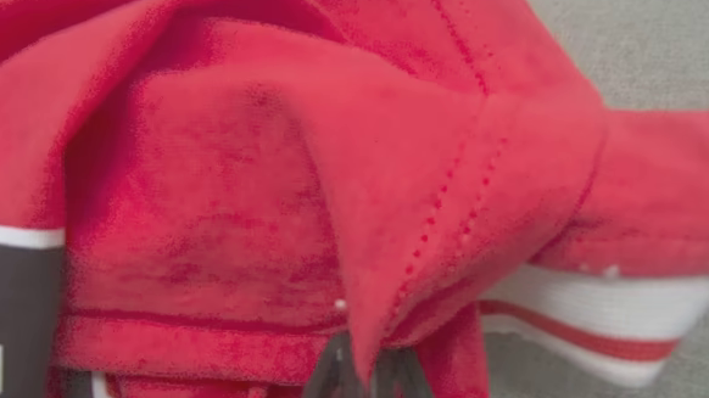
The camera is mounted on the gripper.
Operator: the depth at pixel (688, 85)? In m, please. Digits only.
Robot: 0.19
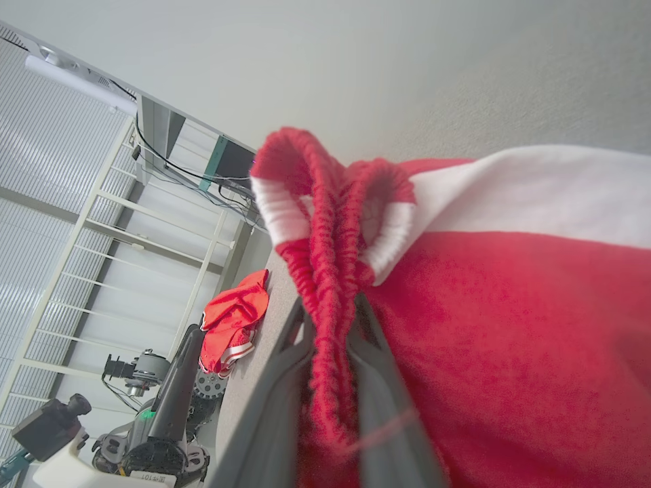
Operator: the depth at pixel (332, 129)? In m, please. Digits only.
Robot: 0.86
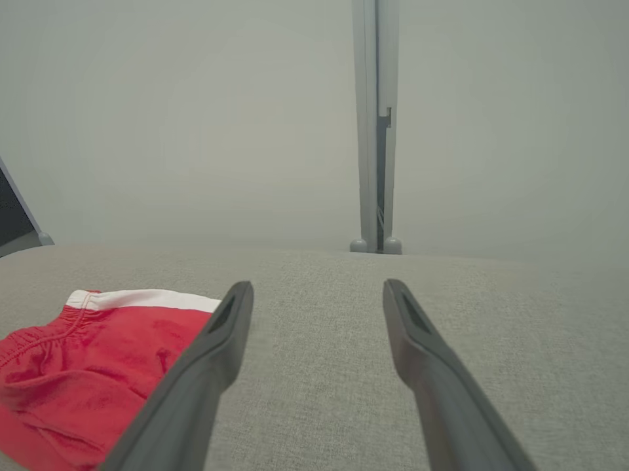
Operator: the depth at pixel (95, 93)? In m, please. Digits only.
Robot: 0.72
